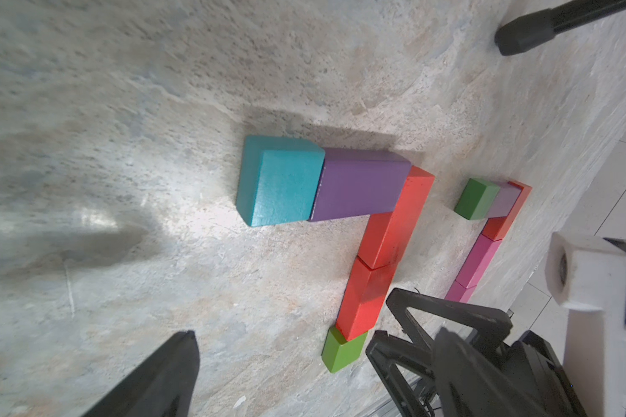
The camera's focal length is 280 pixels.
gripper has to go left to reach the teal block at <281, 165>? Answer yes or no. yes
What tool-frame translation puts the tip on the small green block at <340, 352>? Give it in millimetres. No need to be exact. 16 millimeters right, 103 millimeters down, 64 millimeters forward
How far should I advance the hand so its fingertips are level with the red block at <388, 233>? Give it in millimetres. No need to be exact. 72 millimeters
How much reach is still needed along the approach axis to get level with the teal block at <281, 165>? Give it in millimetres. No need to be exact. 32 millimeters
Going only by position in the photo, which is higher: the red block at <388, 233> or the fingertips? the red block at <388, 233>
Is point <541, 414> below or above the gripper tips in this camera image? below
